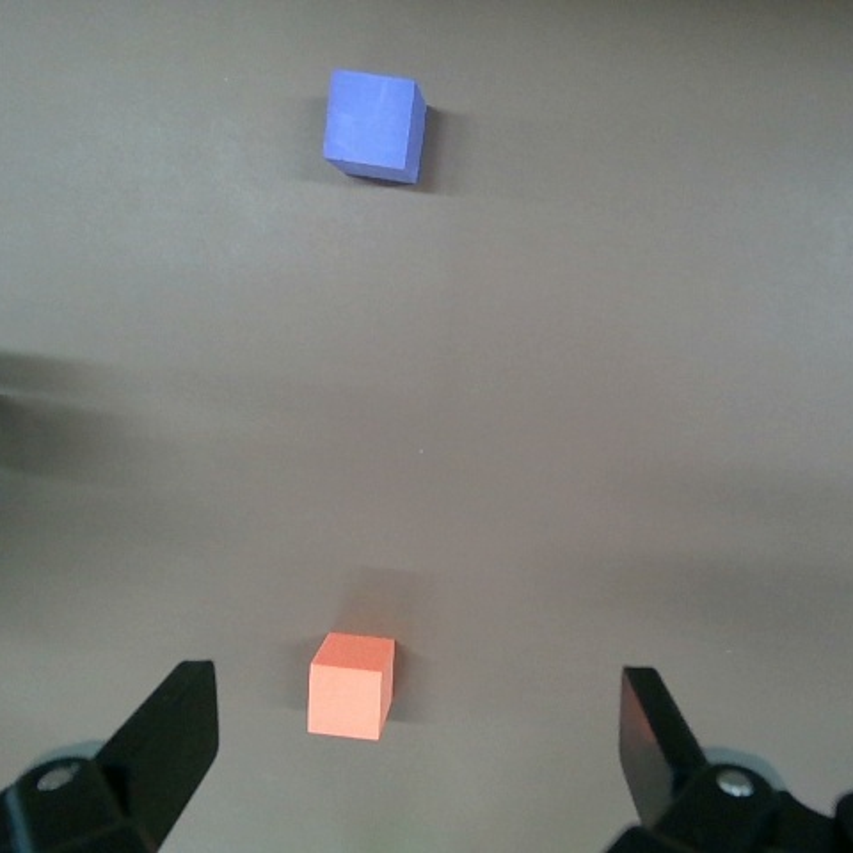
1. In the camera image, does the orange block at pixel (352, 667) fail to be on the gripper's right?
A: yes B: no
A
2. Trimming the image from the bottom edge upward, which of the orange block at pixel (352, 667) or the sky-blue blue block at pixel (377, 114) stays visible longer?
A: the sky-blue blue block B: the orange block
A
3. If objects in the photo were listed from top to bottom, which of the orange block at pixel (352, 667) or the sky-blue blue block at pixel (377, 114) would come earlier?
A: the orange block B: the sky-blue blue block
B
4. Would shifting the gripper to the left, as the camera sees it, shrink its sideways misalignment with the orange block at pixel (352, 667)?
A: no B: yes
B
